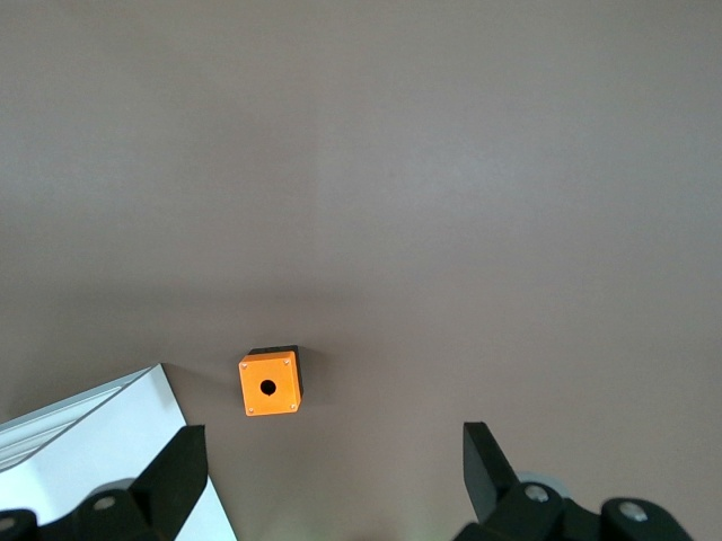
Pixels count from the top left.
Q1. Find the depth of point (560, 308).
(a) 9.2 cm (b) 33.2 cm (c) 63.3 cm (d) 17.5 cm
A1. c

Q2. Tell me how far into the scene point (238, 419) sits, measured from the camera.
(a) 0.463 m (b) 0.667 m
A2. b

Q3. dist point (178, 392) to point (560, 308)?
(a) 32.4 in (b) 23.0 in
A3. b

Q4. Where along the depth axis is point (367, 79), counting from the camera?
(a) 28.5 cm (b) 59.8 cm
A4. b

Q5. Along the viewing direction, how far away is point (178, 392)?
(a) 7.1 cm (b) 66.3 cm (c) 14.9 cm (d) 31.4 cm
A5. b

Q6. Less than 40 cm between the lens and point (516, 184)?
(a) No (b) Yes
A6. a

